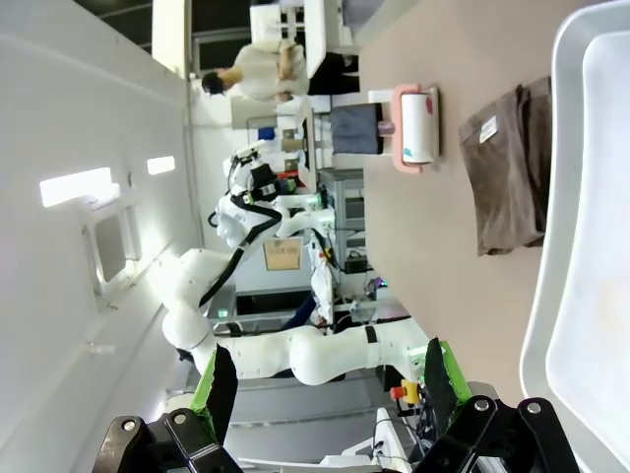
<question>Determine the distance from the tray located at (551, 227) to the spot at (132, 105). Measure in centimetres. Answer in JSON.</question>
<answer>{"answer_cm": 399.5}</answer>
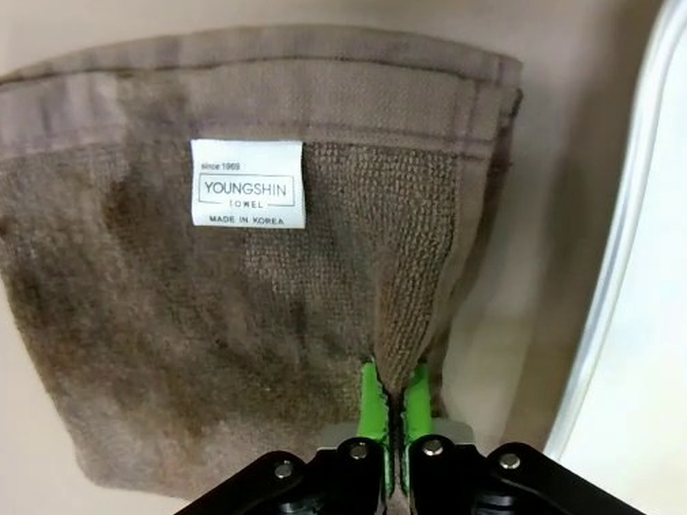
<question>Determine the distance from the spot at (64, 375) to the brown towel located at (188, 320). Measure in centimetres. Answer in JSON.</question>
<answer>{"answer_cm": 5.9}</answer>
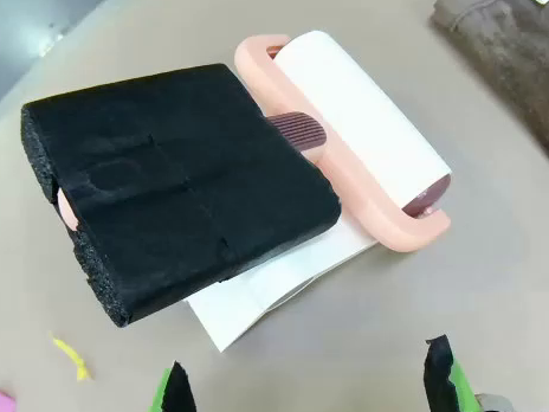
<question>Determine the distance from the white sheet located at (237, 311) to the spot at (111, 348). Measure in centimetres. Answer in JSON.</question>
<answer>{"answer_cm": 10.3}</answer>
